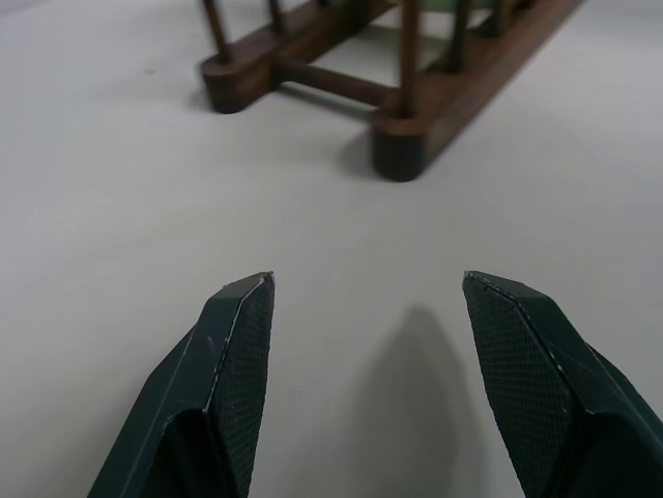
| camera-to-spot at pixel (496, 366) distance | 9.1 cm |
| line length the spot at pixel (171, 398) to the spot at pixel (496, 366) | 6.8 cm |
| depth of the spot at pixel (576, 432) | 6.0 cm |
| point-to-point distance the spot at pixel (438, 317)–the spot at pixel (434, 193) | 5.3 cm |
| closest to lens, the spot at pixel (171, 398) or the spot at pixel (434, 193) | the spot at pixel (171, 398) |
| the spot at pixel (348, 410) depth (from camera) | 9.8 cm |
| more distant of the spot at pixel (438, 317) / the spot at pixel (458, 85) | the spot at pixel (458, 85) |
